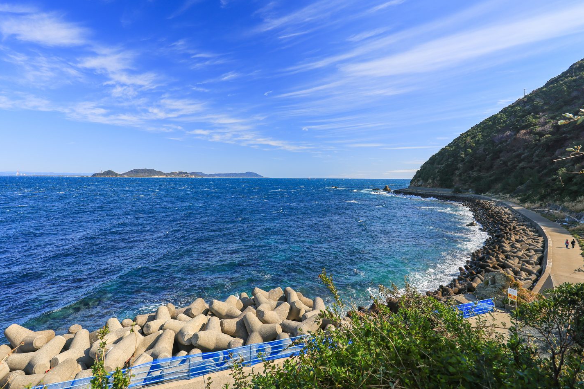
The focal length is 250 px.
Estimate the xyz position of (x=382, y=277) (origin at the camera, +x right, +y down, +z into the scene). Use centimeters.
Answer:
(688, 638, 1970)

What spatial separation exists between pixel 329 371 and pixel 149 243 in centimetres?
2783

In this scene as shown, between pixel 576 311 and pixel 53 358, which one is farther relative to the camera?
pixel 53 358

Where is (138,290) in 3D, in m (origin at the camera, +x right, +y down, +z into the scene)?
(-10.46, 6.57, 16.56)

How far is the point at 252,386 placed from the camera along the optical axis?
415 cm

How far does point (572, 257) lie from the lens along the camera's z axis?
16990 millimetres

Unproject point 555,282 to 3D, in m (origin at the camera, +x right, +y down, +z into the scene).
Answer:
(13.70, 4.58, 13.86)

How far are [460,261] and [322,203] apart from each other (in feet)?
147

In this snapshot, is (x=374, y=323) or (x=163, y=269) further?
(x=163, y=269)

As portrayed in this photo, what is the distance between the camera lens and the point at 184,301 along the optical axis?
15399mm

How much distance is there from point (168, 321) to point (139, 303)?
5.80 meters

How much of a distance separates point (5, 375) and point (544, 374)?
13577 millimetres

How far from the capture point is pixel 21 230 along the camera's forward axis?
2992 centimetres

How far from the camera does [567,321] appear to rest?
15.0ft

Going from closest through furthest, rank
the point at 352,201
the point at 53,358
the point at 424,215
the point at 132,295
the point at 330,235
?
1. the point at 53,358
2. the point at 132,295
3. the point at 330,235
4. the point at 424,215
5. the point at 352,201

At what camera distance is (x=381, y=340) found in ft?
15.4

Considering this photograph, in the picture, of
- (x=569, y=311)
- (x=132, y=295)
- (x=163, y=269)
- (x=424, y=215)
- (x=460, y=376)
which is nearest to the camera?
(x=460, y=376)

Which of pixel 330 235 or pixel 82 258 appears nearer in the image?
pixel 82 258

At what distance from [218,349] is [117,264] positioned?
16492mm

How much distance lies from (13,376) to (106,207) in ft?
173

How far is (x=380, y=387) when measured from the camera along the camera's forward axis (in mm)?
3698

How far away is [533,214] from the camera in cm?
3192

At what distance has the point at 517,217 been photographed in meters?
32.7
